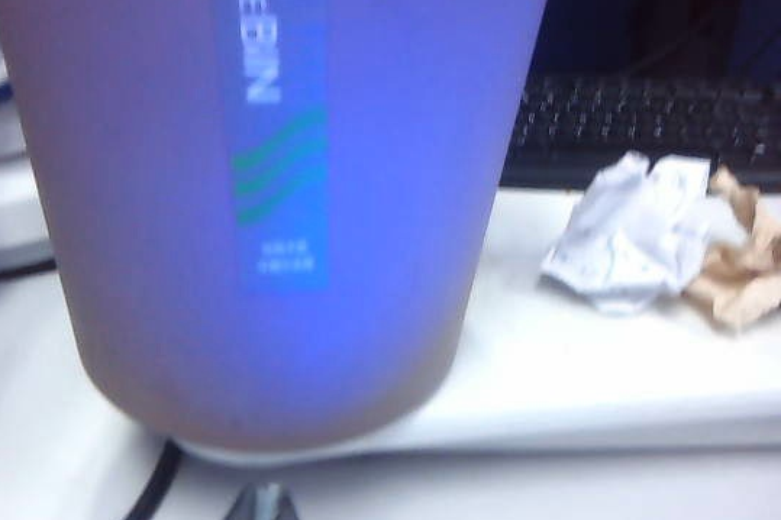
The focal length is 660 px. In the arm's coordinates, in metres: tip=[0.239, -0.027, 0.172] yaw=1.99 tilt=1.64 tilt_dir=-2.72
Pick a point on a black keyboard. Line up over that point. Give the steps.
Black keyboard: pixel (575, 125)
Where the gripper would land: below the image
Gap right in the image ≈ 0.176 m
Gap up in the image ≈ 0.378 m
Image right, in the arm's axes = (cos(yaw), sin(yaw)) = (cos(1.99), sin(1.99)) = (-0.407, 0.913)
Image up, in the arm's axes = (-sin(yaw), cos(yaw)) = (-0.913, -0.407)
Move = gap right * image right + gap up * image up = 0.176 * (-0.407, 0.913) + 0.378 * (-0.913, -0.407) = (-0.417, 0.007) m
Target = tip + move = (0.239, -0.027) + (-0.417, 0.007) = (-0.178, -0.020) m
Length of the move = sqrt((-0.417)^2 + 0.007^2) = 0.417 m
Lined up before the move (within 0.02 m)? 0.417 >= 0.02, so no
